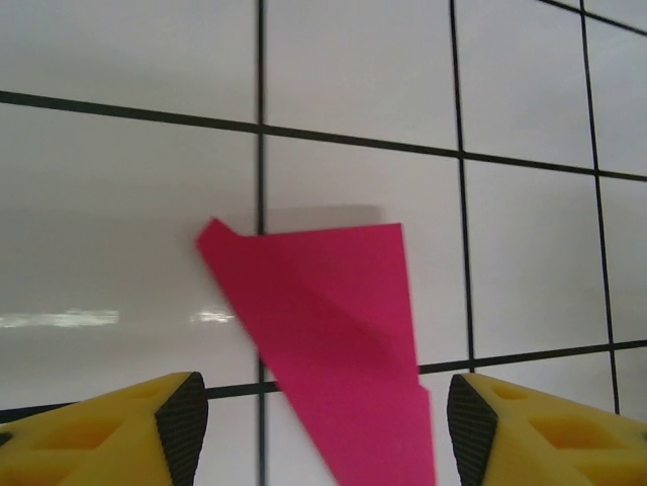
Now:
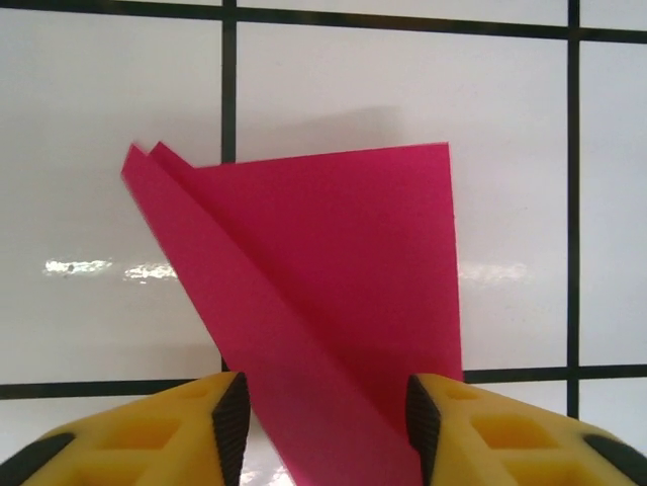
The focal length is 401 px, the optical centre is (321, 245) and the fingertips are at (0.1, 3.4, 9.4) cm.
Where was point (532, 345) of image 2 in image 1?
[449, 347]
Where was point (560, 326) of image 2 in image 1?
[463, 335]
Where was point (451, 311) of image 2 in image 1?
[408, 330]
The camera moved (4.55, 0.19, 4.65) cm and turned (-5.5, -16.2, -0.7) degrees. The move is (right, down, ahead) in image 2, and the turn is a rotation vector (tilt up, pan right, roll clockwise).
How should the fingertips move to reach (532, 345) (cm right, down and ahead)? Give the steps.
Match in image 1: (449, 347)
Lens distortion: small
Corrected for the turn = (449, 347) rotated by (5.5, 16.2, 0.7) degrees = (585, 321)
Parallax in x = 585 − 532 = 53 px
Pixels from centre = 585 − 321 = 264 px
Depth = (focal length × move right − pixels from centre × move ahead) ÷ parallax = (401 × 4.55 − 264 × 4.65) ÷ 53 = (1824.55 − 1227.6) ÷ 53 = 596.95 ÷ 53 = 11.3 cm
Right of the camera = (x − centre x) × depth ÷ focal length = (532 − 321) × 11.3 ÷ 401 = 5.9 cm
Down from the camera = (y − centre y) × depth ÷ focal length = (345 − 245) × 11.3 ÷ 401 = 2.8 cm
From the fingertips = (right, down, depth) − fingertips = (5.9, 2.8, 11.3) − (0.1, 3.4, 9.4) = (5.8, -0.6, 1.9) cm
Between the fingers? no
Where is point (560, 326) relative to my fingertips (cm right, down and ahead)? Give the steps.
Match in image 1: (463, 335)
Lens distortion: small
Corrected for the turn = (463, 335) rotated by (5.5, 16.2, 0.7) degrees = (604, 309)
Parallax in x = 604 − 560 = 44 px
Pixels from centre = 604 − 321 = 283 px
Depth = (focal length × move right − pixels from centre × move ahead) ÷ parallax = (401 × 4.55 − 283 × 4.65) ÷ 44 = (1824.55 − 1315.95) ÷ 44 = 508.6 ÷ 44 = 11.6 cm
Right of the camera = (x − centre x) × depth ÷ focal length = (560 − 321) × 11.6 ÷ 401 = 6.9 cm
Down from the camera = (y − centre y) × depth ÷ focal length = (326 − 245) × 11.6 ÷ 401 = 2.3 cm
From the fingertips = (right, down, depth) − fingertips = (6.9, 2.3, 11.6) − (0.1, 3.4, 9.4) = (6.8, -1.1, 2.2) cm
Between the fingers? no
